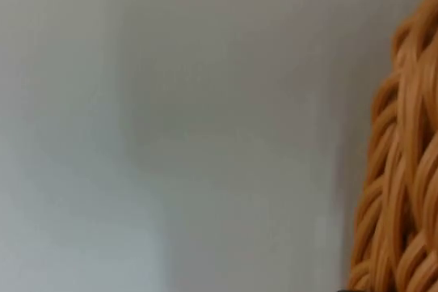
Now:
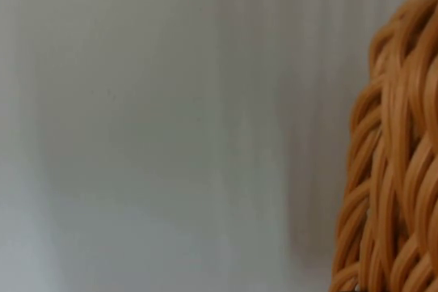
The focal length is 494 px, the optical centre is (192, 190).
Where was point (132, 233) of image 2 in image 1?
[69, 236]
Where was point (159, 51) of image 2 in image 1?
[84, 30]
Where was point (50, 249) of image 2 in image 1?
out of view
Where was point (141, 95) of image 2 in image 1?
[66, 83]
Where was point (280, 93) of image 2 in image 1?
[258, 80]
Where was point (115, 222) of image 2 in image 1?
[48, 224]
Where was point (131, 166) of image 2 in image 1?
[61, 165]
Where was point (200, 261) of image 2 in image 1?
[157, 268]
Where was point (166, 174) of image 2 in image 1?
[107, 174]
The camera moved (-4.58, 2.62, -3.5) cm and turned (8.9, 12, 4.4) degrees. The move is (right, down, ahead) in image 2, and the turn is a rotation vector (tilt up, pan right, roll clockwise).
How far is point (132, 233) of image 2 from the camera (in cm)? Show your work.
Match in image 1: (69, 236)
Lens distortion: small
Corrected for the turn = (69, 236) rotated by (-8.9, -12, -4.4) degrees = (-47, 337)
Shift in x = -47 - 132 = -179 px
Pixels from centre = -47 - 192 = -239 px
Depth = (focal length · move right - pixels from centre · move ahead) / shift = (494 · (-4.58) - (-239) · (-3.5)) / (-179) = (-2262.52 - 836.5) / (-179) = -3099.02 / (-179) = 17.3 cm
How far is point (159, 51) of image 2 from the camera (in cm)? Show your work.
Match in image 1: (84, 30)
Lens distortion: small
Corrected for the turn = (84, 30) rotated by (-8.9, -12, -4.4) degrees = (-35, 116)
Shift in x = -35 - 159 = -194 px
Pixels from centre = -35 - 192 = -227 px
Depth = (focal length · move right - pixels from centre · move ahead) / shift = (494 · (-4.58) - (-227) · (-3.5)) / (-194) = (-2262.52 - 794.5) / (-194) = -3057.02 / (-194) = 15.8 cm
